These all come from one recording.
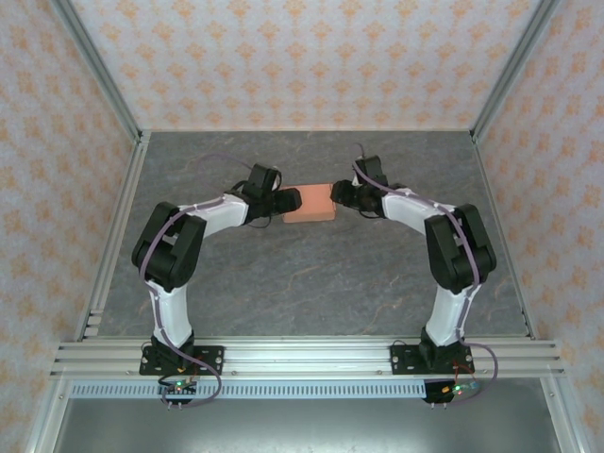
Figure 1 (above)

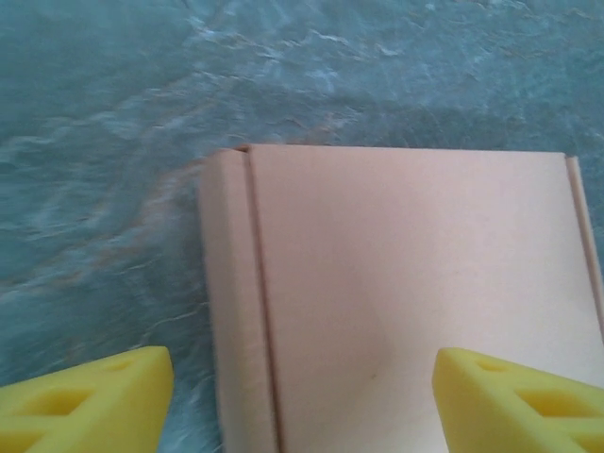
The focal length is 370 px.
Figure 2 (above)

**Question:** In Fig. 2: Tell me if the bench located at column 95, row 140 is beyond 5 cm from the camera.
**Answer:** Yes.

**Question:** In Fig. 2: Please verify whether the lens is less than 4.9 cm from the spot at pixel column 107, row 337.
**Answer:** No.

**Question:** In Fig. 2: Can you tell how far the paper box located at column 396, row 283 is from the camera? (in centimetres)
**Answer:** 10.7 cm.

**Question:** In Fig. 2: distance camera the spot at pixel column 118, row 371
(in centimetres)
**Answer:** 7.7 cm.

